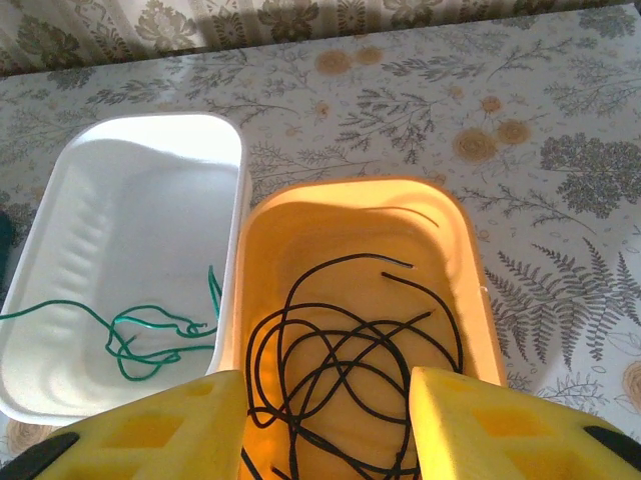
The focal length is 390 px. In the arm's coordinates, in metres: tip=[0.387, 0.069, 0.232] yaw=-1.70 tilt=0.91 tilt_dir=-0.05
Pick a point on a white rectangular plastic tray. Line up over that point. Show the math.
White rectangular plastic tray: pixel (145, 204)
Going straight down, the gripper lands at: (353, 418)
Error right in the image ≈ -0.190 m
Error up in the image ≈ 0.189 m
Image right, in the arm's axes = (cos(yaw), sin(yaw)) = (cos(-1.70), sin(-1.70)) = (-0.129, -0.992)
Image up, in the arm's axes = (-sin(yaw), cos(yaw)) = (0.992, -0.129)
Move = error right × image right + error up × image up = -0.190 × (-0.129, -0.992) + 0.189 × (0.992, -0.129) = (0.212, 0.164) m
New position = tip + move = (0.387, 0.069) + (0.212, 0.164) = (0.599, 0.233) m
Length of the move = √(0.212² + 0.164²) = 0.268 m
Lined up before the move (within 0.02 m)? 0.268 ≥ 0.02, so no
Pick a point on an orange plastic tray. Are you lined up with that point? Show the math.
Orange plastic tray: pixel (402, 219)
Going straight down, the gripper lands at: (353, 418)
Error right in the image ≈ 0.047 m
Error up in the image ≈ 0.150 m
Image right, in the arm's axes = (cos(yaw), sin(yaw)) = (cos(-1.70), sin(-1.70)) = (-0.129, -0.992)
Image up, in the arm's axes = (-sin(yaw), cos(yaw)) = (0.992, -0.129)
Move = error right × image right + error up × image up = 0.047 × (-0.129, -0.992) + 0.150 × (0.992, -0.129) = (0.143, -0.066) m
New position = tip + move = (0.387, 0.069) + (0.143, -0.066) = (0.530, 0.003) m
Length of the move = √(0.143² + (-0.066)²) = 0.157 m
Lined up (within 0.02 m)? 0.157 ≥ 0.02, so no
